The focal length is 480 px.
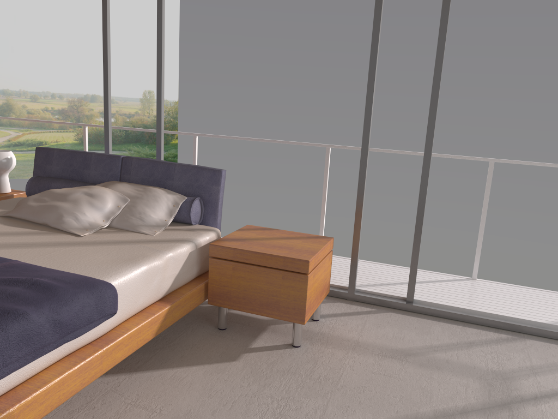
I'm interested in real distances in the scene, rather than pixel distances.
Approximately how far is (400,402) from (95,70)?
22.0 m

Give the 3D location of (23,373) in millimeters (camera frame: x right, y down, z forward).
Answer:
(-954, 611, 1802)

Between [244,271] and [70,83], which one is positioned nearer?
[244,271]

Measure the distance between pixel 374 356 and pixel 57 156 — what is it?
111 inches

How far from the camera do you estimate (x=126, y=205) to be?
318 centimetres

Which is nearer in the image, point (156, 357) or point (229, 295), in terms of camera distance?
point (156, 357)

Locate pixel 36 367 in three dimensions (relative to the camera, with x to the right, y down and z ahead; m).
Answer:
(-0.93, 0.61, 1.86)

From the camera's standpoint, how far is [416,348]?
9.68 feet

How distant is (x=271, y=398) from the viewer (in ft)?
7.73

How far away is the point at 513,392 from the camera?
2.53 m

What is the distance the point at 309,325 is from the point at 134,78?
21374 millimetres

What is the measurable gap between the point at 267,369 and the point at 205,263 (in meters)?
0.80

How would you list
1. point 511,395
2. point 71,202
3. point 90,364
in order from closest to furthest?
point 90,364 < point 511,395 < point 71,202

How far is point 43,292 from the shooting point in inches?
77.6

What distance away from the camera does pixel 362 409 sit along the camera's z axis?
7.60 ft

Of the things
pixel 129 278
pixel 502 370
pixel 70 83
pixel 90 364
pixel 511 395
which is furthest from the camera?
pixel 70 83

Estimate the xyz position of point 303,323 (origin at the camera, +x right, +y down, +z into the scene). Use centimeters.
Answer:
(14, 65, 277)

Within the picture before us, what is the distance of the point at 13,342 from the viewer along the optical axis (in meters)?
1.70

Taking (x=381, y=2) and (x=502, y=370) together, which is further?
(x=381, y=2)

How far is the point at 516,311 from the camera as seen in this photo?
3.41 m

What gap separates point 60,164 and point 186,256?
1.64 meters

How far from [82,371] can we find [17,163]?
21.4m

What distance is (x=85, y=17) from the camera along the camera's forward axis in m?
20.7
